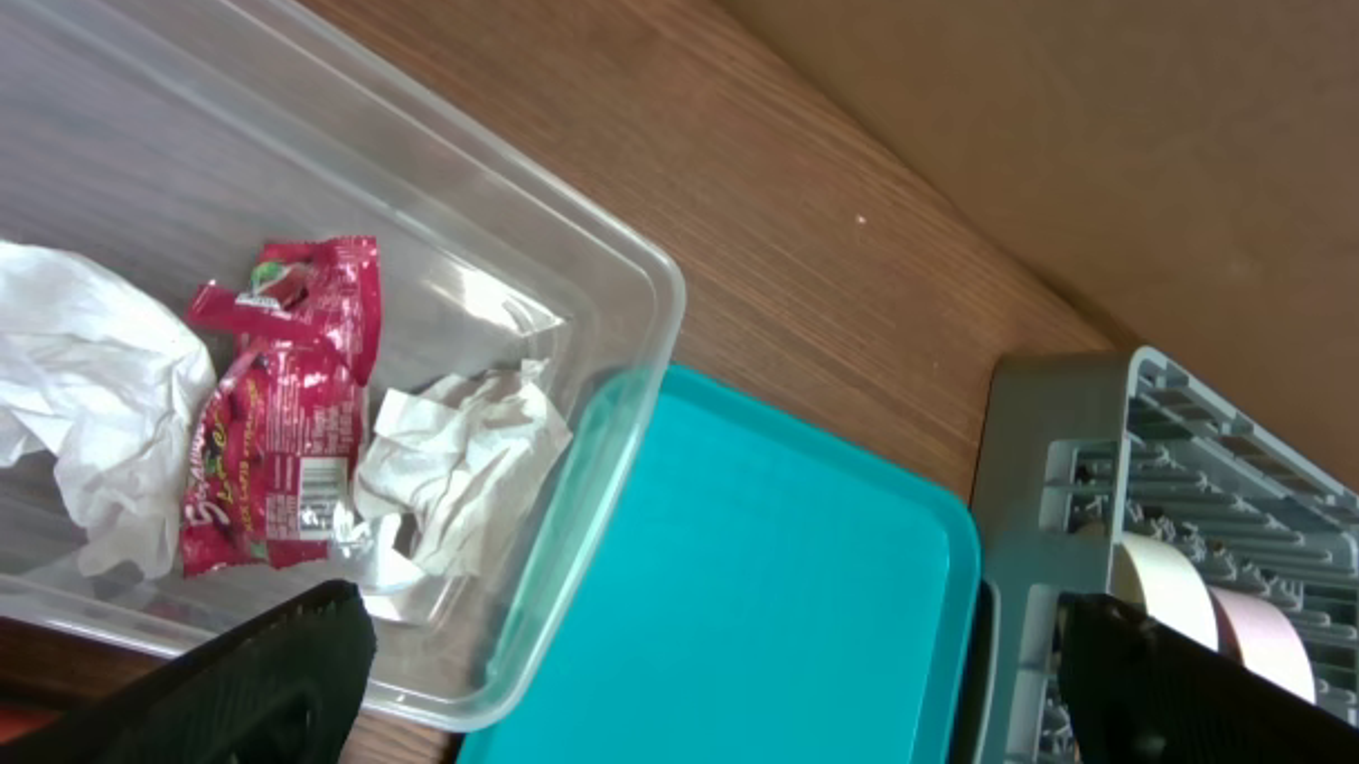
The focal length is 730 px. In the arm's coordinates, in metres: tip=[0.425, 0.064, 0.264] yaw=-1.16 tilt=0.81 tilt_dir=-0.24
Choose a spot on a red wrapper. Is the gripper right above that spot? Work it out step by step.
Red wrapper: at (276, 446)
Spot straight below the gripper: (398, 519)
Offset right in the image ≈ -0.047 m
Offset up in the image ≈ 0.028 m
Image right, in the arm's axes = (cos(yaw), sin(yaw)) = (cos(-1.16), sin(-1.16)) = (0.399, -0.917)
Image up, in the arm's axes = (-sin(yaw), cos(yaw)) = (0.917, 0.399)
Move = offset right × image right + offset up × image up = -0.047 × (0.399, -0.917) + 0.028 × (0.917, 0.399) = (0.007, 0.054) m
New position = tip + move = (0.425, 0.064) + (0.007, 0.054) = (0.432, 0.118) m
Length of the move = √(0.007² + 0.054²) = 0.054 m
Lined up (within 0.02 m)? 0.054 ≥ 0.02, so no
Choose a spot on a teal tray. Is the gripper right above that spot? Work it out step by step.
Teal tray: at (757, 644)
Spot straight below the gripper: (398, 519)
Offset right in the image ≈ 0.197 m
Offset up in the image ≈ -0.075 m
Image right, in the arm's axes = (cos(yaw), sin(yaw)) = (cos(-1.16), sin(-1.16)) = (0.399, -0.917)
Image up, in the arm's axes = (-sin(yaw), cos(yaw)) = (0.917, 0.399)
Move = offset right × image right + offset up × image up = 0.197 × (0.399, -0.917) + (-0.075) × (0.917, 0.399) = (0.010, -0.211) m
New position = tip + move = (0.425, 0.064) + (0.010, -0.211) = (0.435, -0.147) m
Length of the move = √(0.010² + (-0.211)²) = 0.211 m
Lined up (within 0.02 m)? 0.211 ≥ 0.02, so no
